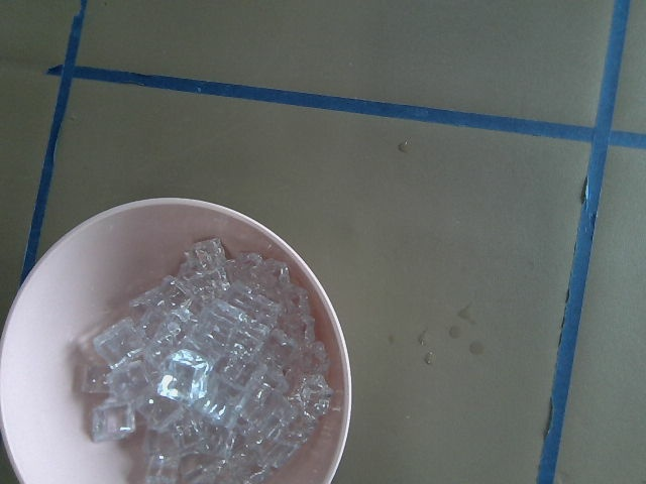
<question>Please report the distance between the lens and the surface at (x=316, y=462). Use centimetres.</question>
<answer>About 27.2 cm</answer>
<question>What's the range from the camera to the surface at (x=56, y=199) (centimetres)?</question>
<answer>About 37.0 cm</answer>
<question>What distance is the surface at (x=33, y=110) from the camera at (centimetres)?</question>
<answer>About 37.7 cm</answer>
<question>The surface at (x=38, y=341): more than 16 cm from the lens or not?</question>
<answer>Yes</answer>
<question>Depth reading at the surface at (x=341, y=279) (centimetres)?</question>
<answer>About 33.6 cm</answer>
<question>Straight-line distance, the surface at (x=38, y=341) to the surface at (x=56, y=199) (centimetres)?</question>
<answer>About 13.3 cm</answer>
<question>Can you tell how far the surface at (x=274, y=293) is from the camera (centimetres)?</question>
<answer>About 30.3 cm</answer>
